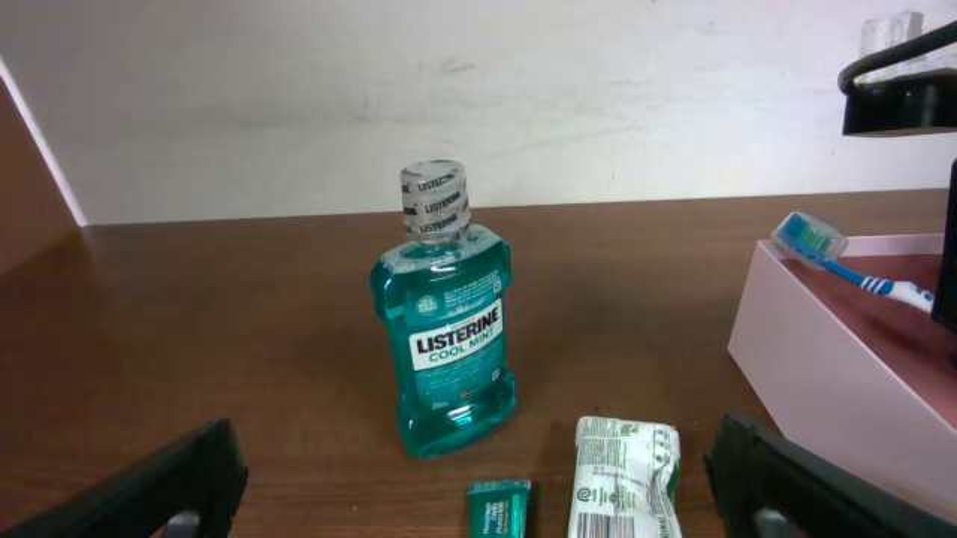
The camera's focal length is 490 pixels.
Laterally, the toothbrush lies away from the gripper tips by 8.0 in right.
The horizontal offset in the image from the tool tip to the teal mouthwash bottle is 0.7 in left.
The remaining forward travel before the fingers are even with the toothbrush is 8.2 in.
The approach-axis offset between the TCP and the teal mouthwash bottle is 5.5 in.
